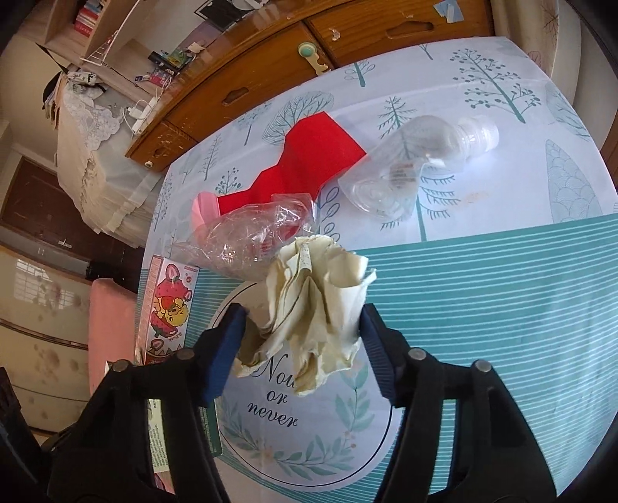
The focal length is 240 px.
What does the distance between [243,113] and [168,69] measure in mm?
661

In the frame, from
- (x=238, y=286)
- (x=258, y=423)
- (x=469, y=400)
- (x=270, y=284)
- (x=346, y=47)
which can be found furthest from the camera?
(x=346, y=47)

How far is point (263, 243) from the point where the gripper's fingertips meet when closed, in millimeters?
62

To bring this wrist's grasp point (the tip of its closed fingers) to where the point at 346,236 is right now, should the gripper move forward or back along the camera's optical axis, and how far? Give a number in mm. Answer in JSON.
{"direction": "forward", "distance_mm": 45}

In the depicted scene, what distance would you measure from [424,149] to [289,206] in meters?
0.098

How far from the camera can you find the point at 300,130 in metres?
0.205

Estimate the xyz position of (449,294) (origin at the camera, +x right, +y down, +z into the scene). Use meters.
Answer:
(0.090, 0.031, 0.123)

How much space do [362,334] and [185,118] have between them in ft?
2.297

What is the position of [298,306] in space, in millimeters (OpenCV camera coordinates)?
(-2, 28, 104)

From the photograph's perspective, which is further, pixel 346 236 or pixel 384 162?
pixel 346 236

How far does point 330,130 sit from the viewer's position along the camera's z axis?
0.610 ft

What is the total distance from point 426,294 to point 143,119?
1.079 meters

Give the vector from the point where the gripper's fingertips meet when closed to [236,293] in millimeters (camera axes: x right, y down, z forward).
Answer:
(-64, 12, 90)

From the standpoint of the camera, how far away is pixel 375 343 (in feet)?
0.286

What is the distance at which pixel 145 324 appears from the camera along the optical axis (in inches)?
8.41

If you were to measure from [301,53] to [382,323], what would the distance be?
1.536 feet

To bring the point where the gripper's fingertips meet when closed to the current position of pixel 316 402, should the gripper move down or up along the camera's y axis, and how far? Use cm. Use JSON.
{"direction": "down", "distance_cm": 7.9}

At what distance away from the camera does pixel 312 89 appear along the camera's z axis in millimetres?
261

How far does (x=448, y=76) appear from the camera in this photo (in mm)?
159

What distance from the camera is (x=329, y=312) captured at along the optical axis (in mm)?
100

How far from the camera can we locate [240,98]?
48.5 centimetres

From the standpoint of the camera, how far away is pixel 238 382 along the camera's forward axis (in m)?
0.186

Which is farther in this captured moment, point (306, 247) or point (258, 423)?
point (258, 423)

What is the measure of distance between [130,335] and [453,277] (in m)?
0.942

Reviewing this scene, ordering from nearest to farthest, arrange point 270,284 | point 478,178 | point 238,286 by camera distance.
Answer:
point 270,284
point 478,178
point 238,286

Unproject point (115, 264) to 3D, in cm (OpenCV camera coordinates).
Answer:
(-237.3, 26.8, 233.8)

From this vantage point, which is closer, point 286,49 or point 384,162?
point 384,162
